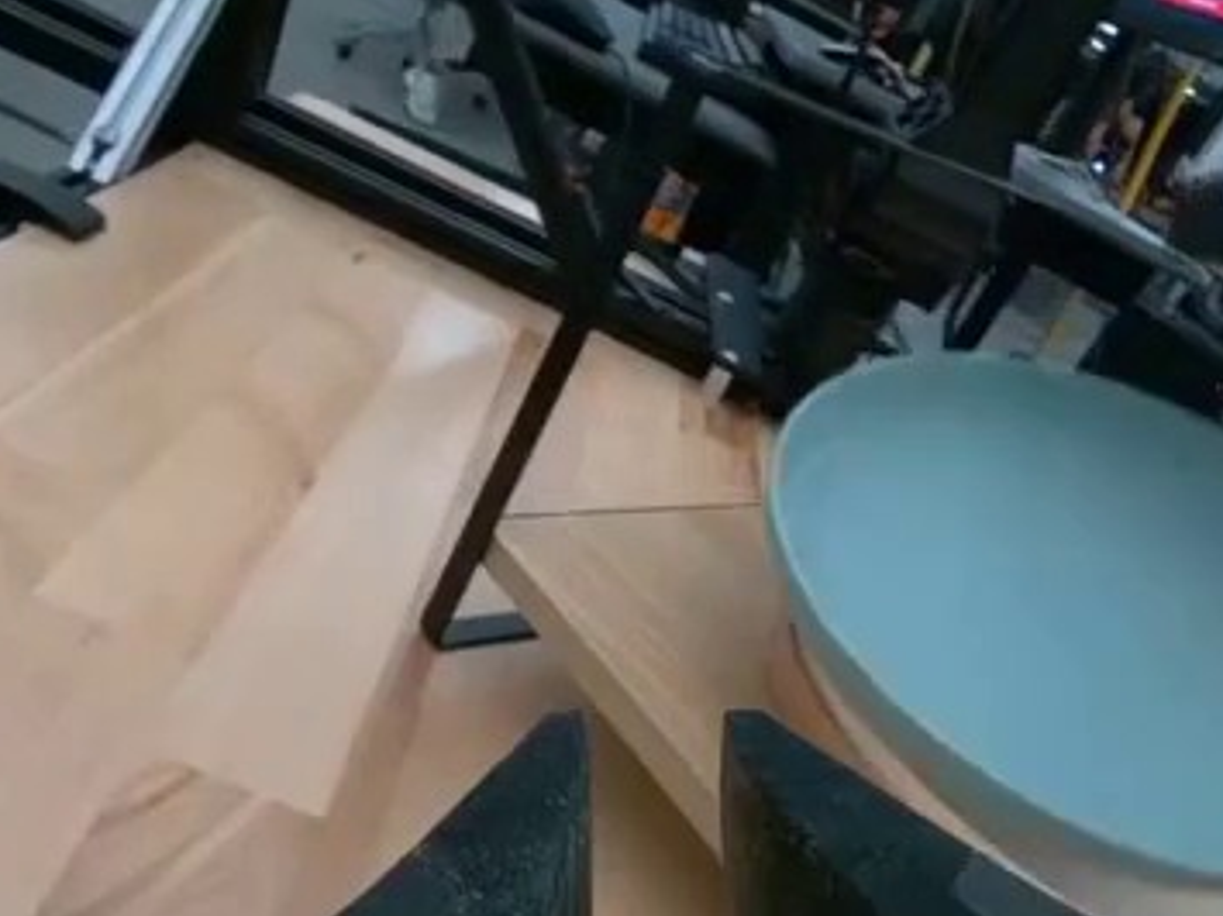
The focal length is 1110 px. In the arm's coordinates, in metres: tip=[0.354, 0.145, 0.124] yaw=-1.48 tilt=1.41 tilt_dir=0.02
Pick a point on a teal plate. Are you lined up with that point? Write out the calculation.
Teal plate: at (1121, 628)
Going straight down, the gripper lands: below the picture
Gap right in the picture ≈ 0.179 m
Gap up in the picture ≈ 0.178 m
Picture right, in the arm's axes = (cos(yaw), sin(yaw)) = (cos(-1.48), sin(-1.48)) = (0.091, -0.996)
Picture up, in the arm's axes = (-sin(yaw), cos(yaw)) = (0.996, 0.091)
Move = gap right × picture right + gap up × picture up = 0.179 × (0.091, -0.996) + 0.178 × (0.996, 0.091) = (0.194, -0.162) m
New position = tip + move = (0.354, 0.145) + (0.194, -0.162) = (0.548, -0.017) m
Distance to move = √(0.194² + (-0.162)²) = 0.253 m
Lined up (within 0.02 m)? 0.253 ≥ 0.02, so no
